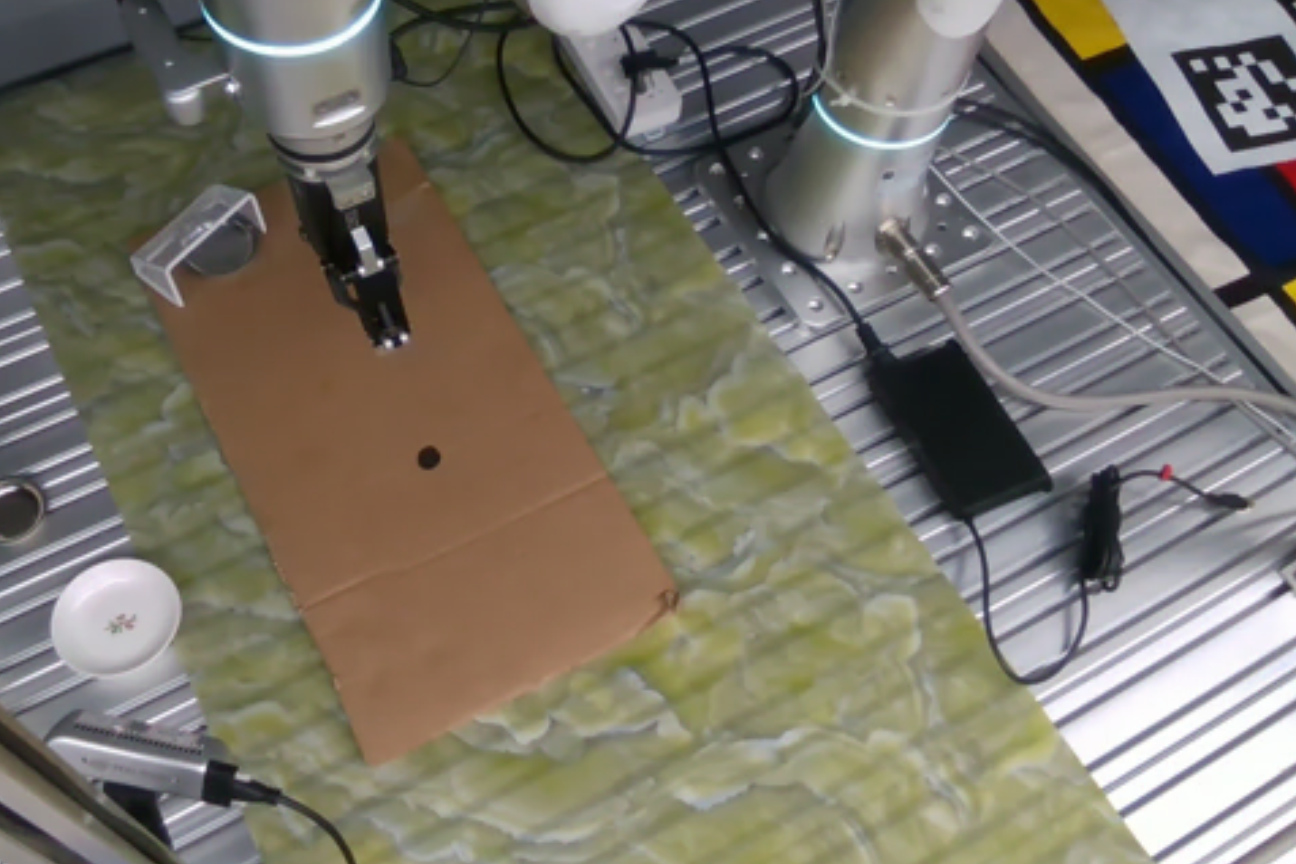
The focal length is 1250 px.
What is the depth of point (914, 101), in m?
1.033
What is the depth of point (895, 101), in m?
1.033
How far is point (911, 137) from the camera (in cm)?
107.3
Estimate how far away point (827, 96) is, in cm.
107.7
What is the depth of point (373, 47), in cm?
71.6
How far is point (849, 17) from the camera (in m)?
1.008
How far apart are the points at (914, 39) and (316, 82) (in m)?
0.505
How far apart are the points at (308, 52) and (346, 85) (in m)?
0.035
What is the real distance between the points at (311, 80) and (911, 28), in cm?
50.2
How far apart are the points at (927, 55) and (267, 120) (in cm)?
53.8
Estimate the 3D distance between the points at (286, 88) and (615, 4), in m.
0.193
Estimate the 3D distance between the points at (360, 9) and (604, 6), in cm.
13.7
